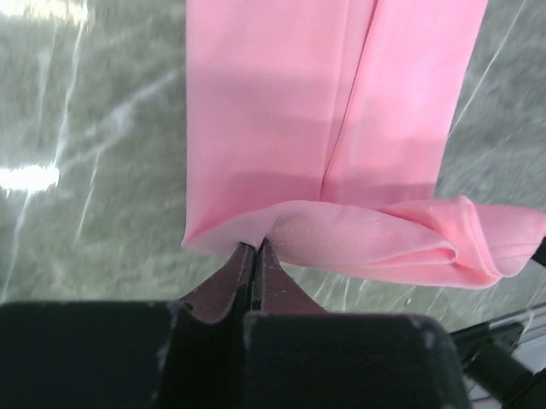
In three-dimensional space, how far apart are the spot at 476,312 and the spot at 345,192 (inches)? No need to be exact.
My estimate is 13in.
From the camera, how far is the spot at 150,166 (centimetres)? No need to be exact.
About 21cm from the camera.
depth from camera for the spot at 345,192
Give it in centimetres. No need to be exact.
The camera is 27cm from the spot at 345,192.
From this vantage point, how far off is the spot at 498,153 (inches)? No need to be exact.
The depth is 14in.
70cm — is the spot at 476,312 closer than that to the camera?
yes
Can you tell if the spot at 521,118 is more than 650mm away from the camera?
no
